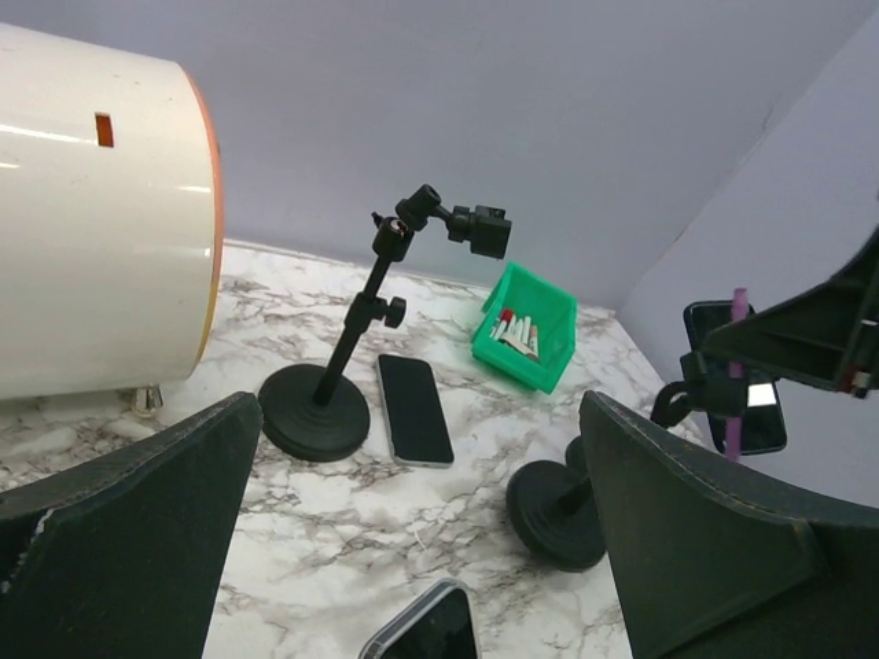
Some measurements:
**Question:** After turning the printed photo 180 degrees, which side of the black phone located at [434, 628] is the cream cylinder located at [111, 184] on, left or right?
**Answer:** right

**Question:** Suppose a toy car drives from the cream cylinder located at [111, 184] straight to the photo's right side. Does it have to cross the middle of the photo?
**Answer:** yes

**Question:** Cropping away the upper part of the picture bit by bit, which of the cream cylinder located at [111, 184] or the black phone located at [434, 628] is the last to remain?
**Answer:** the black phone

